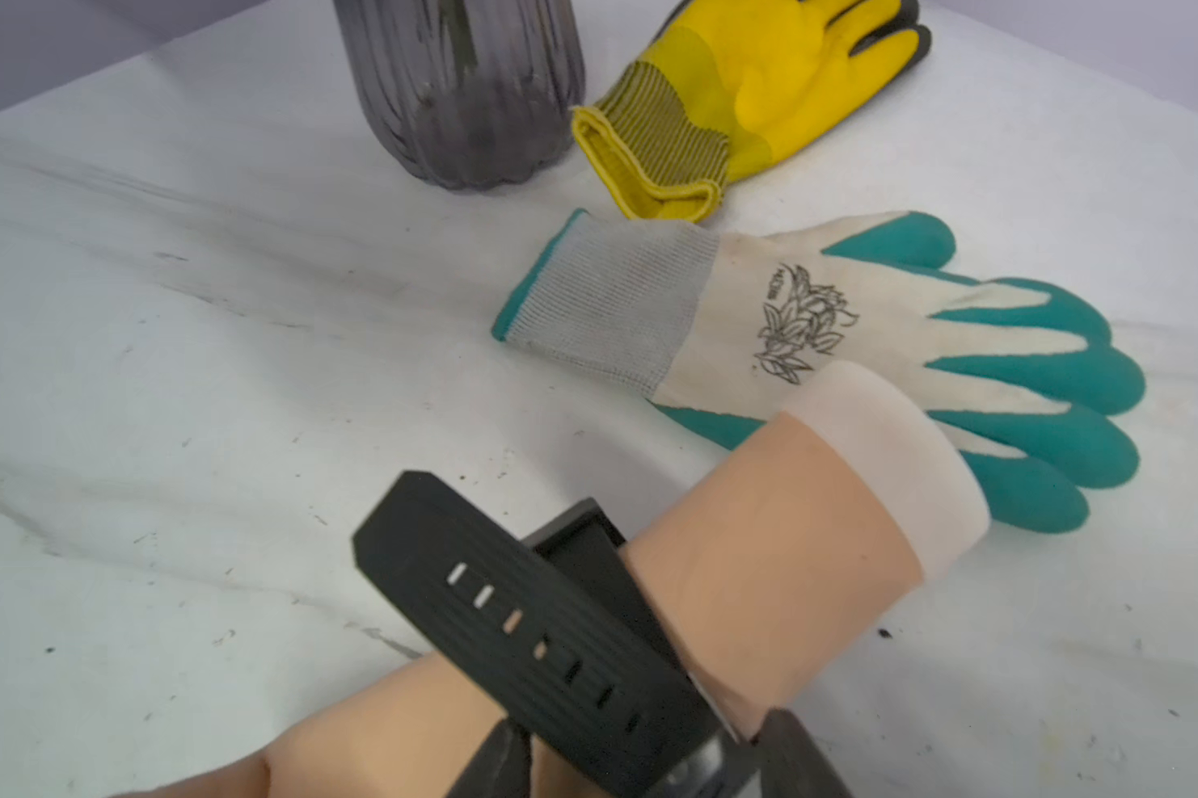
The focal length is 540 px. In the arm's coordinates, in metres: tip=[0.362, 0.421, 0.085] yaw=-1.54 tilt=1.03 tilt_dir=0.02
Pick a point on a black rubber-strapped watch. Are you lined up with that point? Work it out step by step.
Black rubber-strapped watch: at (540, 620)
Going straight down, the gripper lands at: (644, 742)
Gap right in the picture ≈ -0.018 m
Gap up in the picture ≈ 0.018 m
Picture right, in the arm's axes = (cos(yaw), sin(yaw)) = (cos(-1.54), sin(-1.54)) = (0.031, -1.000)
Picture up, in the arm's axes = (-sin(yaw), cos(yaw)) = (1.000, 0.031)
Move = gap right · picture right + gap up · picture up = -0.018 · (0.031, -1.000) + 0.018 · (1.000, 0.031) = (0.017, 0.019) m
Target = tip + move = (0.362, 0.421) + (0.017, 0.019) = (0.379, 0.440) m
Length of the move = √(0.017² + 0.019²) = 0.025 m
Lined up (within 0.02 m)? 0.025 ≥ 0.02, so no
